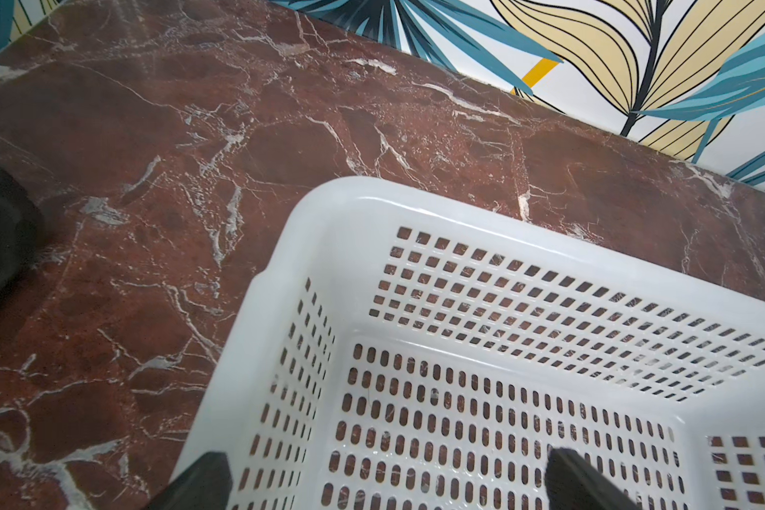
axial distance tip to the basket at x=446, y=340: 0.12m
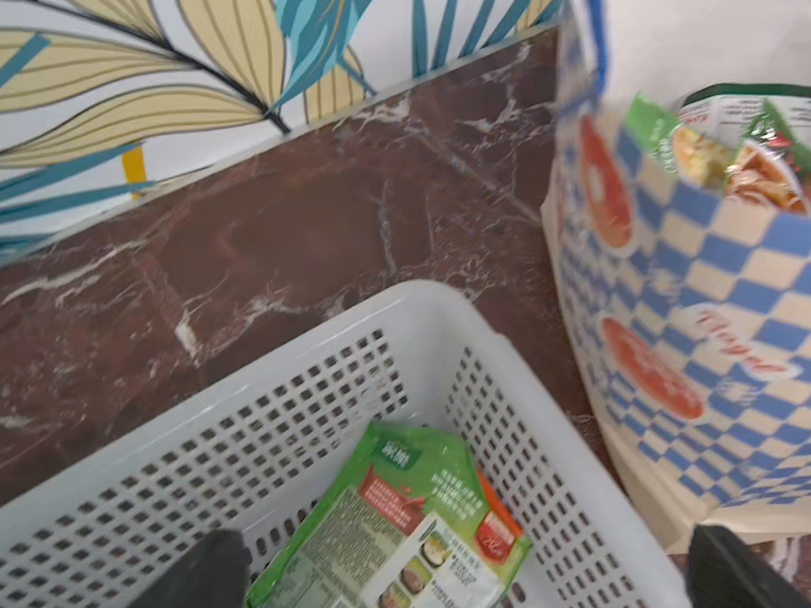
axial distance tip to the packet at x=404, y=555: 0.14m
